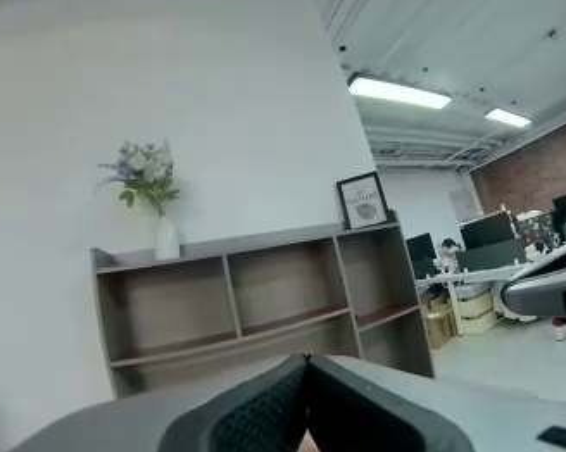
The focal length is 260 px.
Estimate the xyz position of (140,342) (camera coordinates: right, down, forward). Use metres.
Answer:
(-0.402, 0.322, 0.653)

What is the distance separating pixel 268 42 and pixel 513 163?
19.217 feet

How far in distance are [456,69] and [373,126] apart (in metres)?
1.33

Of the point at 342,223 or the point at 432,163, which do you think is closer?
the point at 342,223

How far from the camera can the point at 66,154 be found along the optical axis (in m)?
0.73

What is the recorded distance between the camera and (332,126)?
3.428 feet

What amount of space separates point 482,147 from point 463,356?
14.620 ft

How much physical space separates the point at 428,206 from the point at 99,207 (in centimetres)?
501.9

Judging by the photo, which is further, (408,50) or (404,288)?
(408,50)

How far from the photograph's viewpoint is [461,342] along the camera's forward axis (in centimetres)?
242.9

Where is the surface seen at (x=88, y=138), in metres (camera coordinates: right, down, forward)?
(-0.657, -0.293, 0.760)

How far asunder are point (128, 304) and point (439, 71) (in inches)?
139.20

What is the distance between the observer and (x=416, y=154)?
444.6 cm

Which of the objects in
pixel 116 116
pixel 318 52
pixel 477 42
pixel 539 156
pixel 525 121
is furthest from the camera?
pixel 539 156

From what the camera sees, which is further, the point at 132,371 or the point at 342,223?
the point at 342,223

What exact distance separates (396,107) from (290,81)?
8.816ft

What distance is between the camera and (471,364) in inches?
73.08

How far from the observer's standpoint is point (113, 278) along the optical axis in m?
0.65

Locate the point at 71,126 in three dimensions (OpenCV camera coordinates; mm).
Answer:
(-735, -343, 751)

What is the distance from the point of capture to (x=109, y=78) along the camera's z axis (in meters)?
0.83

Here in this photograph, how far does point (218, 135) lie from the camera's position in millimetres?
889

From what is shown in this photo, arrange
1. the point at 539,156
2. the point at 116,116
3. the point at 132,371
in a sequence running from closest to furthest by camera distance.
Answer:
the point at 132,371
the point at 116,116
the point at 539,156

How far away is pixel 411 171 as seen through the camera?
4.61 m
